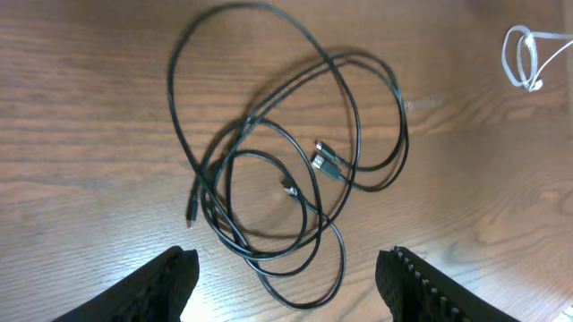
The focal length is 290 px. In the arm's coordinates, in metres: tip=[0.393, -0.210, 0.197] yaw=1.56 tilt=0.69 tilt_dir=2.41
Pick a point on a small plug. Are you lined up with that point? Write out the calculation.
Small plug: at (323, 164)
Going straight down, the gripper lands at: (183, 204)
Gap right in the picture ≈ 0.155 m
Gap up in the picture ≈ 0.042 m
Picture right, in the arm's axes = (cos(yaw), sin(yaw)) = (cos(1.56), sin(1.56)) = (0.011, 1.000)
Picture up, in the arm's axes = (-sin(yaw), cos(yaw)) = (-1.000, 0.011)
Move = gap right × picture right + gap up × picture up = 0.155 × (0.011, 1.000) + 0.042 × (-1.000, 0.011) = (-0.040, 0.155) m
Target = tip + move = (0.393, -0.210) + (-0.040, 0.155) = (0.353, -0.055) m
Distance to move = √((-0.040)² + 0.155²) = 0.160 m
Lined up (within 0.02 m)? 0.160 ≥ 0.02, so no
